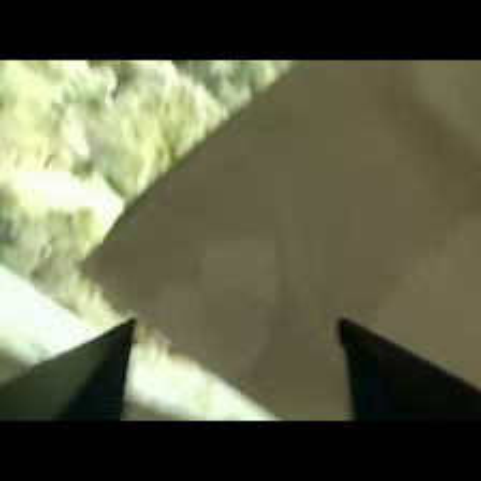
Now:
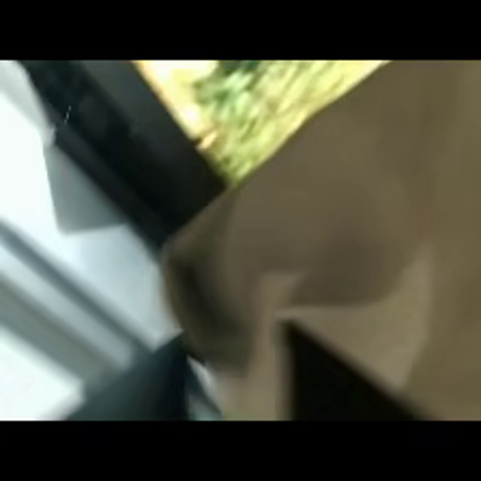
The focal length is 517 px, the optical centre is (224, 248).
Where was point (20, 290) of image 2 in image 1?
out of view
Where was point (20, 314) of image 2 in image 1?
out of view
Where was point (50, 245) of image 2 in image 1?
out of view
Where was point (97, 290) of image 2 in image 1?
out of view
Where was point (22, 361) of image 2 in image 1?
out of view
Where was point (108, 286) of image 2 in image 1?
out of view
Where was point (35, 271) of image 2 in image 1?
out of view
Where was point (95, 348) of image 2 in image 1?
out of view
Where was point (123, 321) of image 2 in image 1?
out of view
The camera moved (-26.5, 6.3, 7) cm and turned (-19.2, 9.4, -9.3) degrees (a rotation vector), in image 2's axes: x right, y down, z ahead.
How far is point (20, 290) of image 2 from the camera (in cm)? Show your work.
Same point in image 1: out of view, so can't triangulate
Depth by eye ≈ 16.4 cm
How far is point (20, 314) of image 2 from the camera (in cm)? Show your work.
Same point in image 1: out of view, so can't triangulate
Depth by eye ≈ 16.9 cm
